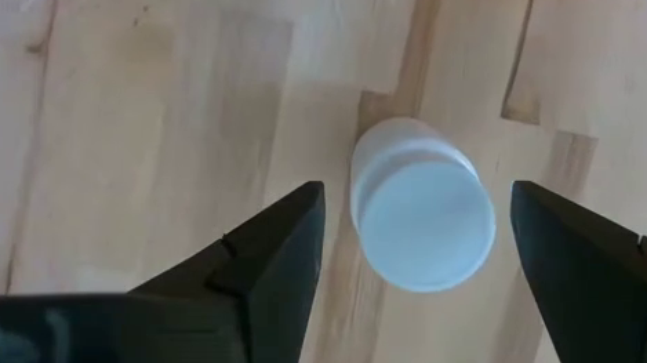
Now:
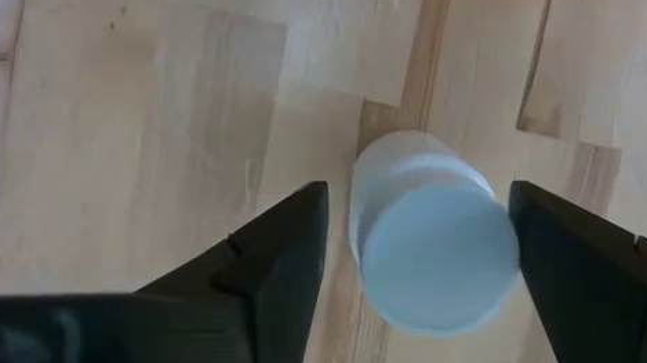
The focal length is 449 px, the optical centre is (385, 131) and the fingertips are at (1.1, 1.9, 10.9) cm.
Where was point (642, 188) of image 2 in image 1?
[615, 174]
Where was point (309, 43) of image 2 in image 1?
[313, 38]
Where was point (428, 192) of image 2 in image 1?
[419, 171]
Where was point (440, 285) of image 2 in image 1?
[428, 246]
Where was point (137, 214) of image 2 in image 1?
[156, 196]
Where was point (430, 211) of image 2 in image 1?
[418, 186]
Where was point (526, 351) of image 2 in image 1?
[510, 305]
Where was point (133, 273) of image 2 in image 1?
[151, 253]
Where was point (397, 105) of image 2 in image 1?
[392, 94]
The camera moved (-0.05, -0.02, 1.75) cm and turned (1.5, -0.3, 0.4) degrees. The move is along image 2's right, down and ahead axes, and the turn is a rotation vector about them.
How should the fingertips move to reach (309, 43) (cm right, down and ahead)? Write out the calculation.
In image 1: (313, 38)
Lens distortion: small
Corrected for the turn = (313, 38) rotated by (-1.5, 0.3, -0.4) degrees = (315, 51)
Disparity in y = 51 − 43 = 8 px, too small to triangulate
Depth ≈ 15.8 cm
Right of the camera = (x − centre x) × depth ÷ focal length = (309 − 385) × 15.8 ÷ 449 = -2.7 cm
Down from the camera = (y − centre y) × depth ÷ focal length = (43 − 131) × 15.8 ÷ 449 = -3.1 cm
From the fingertips = (right, down, depth) − fingertips = (-2.7, -3.1, 15.8) − (1.1, 1.9, 10.9) = (-3.8, -5.0, 4.9) cm
Between the fingers? no
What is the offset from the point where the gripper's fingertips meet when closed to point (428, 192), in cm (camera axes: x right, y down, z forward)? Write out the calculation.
In image 1: (419, 171)
Lens distortion: small
Corrected for the turn = (419, 171) rotated by (-1.5, 0.3, -0.4) degrees = (422, 183)
Disparity in y = 183 − 192 = -9 px, too small to triangulate
Depth ≈ 9.3 cm
Right of the camera = (x − centre x) × depth ÷ focal length = (428 − 385) × 9.3 ÷ 449 = 0.9 cm
Down from the camera = (y − centre y) × depth ÷ focal length = (192 − 131) × 9.3 ÷ 449 = 1.3 cm
From the fingertips = (right, down, depth) − fingertips = (0.9, 1.3, 9.3) − (1.1, 1.9, 10.9) = (-0.2, -0.6, -1.6) cm
Between the fingers? maybe
